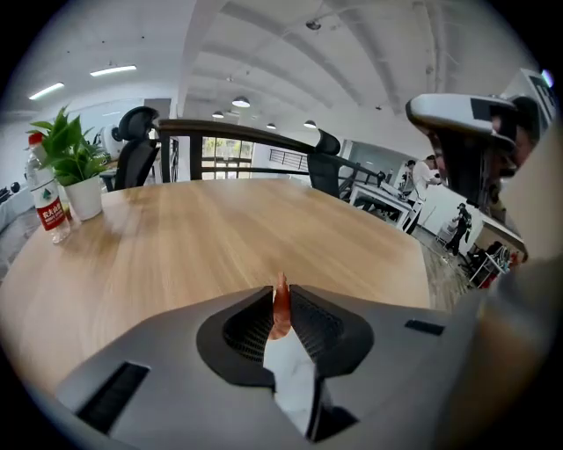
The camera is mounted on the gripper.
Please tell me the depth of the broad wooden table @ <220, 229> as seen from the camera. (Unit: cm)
Around 26.1 centimetres.
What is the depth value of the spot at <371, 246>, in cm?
31.5 centimetres, roughly.
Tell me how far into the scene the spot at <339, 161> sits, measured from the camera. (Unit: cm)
The camera is 129.2 centimetres from the spot at <339, 161>.
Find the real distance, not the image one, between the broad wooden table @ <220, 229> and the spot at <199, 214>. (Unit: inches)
The distance is about 3.7 inches.
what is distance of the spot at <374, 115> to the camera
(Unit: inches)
Roughly 148.0 inches.
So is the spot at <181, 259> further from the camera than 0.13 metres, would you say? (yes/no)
yes
